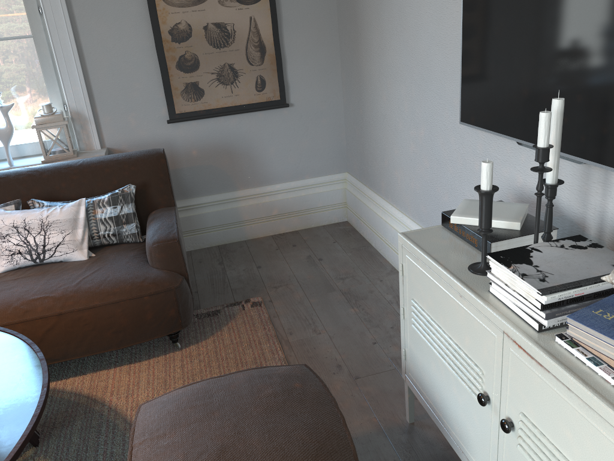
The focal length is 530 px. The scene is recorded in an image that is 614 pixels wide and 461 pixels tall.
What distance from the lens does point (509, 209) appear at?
5.28ft

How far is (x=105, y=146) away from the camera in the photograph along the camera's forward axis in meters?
3.32

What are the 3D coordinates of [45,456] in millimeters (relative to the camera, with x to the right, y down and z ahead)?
(-967, 847, 1965)

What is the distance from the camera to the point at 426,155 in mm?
2566

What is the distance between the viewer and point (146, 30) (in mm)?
3163

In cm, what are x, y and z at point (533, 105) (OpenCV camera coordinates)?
(72, -39, 169)

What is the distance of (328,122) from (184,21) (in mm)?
1119

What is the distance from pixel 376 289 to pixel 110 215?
145cm

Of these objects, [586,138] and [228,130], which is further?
[228,130]

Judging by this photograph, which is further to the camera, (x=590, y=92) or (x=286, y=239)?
(x=286, y=239)

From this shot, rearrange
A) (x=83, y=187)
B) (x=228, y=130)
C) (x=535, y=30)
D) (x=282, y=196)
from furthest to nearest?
(x=282, y=196) → (x=228, y=130) → (x=83, y=187) → (x=535, y=30)

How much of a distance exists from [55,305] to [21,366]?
0.60 m

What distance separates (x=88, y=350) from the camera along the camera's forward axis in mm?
2311

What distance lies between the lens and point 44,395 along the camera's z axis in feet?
5.02

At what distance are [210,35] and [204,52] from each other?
0.34 ft

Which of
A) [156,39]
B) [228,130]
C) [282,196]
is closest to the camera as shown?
[156,39]

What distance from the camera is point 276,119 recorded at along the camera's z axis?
11.6ft

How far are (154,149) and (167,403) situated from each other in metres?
1.72

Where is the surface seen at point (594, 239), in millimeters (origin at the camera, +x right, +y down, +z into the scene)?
(863, 38, 1596)

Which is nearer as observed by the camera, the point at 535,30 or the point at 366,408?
the point at 535,30

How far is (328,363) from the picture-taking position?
92.4 inches

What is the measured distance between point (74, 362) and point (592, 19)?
2.47 m

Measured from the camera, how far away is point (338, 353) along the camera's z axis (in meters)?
2.41
